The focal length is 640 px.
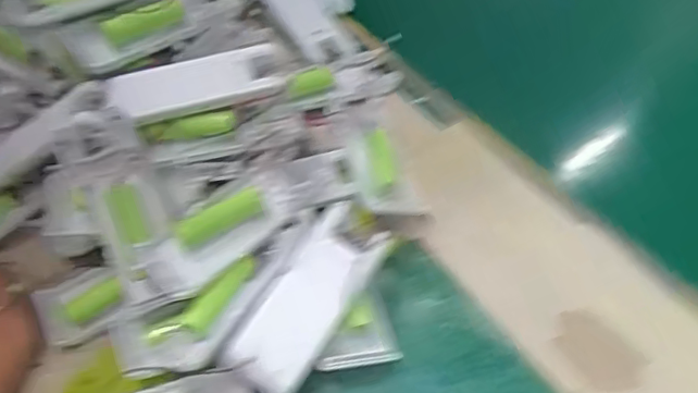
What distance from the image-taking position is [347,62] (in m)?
0.472

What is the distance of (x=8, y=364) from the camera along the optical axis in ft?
1.183

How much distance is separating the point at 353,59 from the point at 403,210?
0.147m

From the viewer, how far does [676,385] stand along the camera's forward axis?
0.306m

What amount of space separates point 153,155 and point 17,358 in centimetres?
13.6

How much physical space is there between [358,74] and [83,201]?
0.677ft

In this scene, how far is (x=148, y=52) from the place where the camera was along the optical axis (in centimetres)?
39.3

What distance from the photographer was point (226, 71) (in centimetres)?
37.7

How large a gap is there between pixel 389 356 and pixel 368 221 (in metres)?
0.084

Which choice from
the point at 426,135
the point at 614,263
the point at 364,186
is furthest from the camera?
the point at 426,135

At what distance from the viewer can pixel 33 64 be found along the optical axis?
1.468ft

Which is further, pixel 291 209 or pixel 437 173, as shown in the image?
pixel 437 173

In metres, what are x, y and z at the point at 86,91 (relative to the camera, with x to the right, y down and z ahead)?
(-0.155, -0.061, 0.387)

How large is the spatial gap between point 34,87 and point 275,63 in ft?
0.581

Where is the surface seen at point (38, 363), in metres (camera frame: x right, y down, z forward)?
(-0.175, 0.094, 0.366)

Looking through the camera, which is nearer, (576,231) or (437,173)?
(576,231)

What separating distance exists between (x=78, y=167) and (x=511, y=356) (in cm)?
25.0

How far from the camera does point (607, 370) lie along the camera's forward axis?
1.036 ft

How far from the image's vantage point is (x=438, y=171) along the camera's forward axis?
0.412 meters

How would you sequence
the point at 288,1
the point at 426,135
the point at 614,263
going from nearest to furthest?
the point at 614,263 < the point at 426,135 < the point at 288,1

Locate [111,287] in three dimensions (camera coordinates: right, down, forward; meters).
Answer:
(-0.135, 0.052, 0.368)

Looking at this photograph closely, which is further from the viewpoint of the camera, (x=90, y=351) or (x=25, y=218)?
(x=25, y=218)

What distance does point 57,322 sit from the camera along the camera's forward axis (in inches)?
14.74
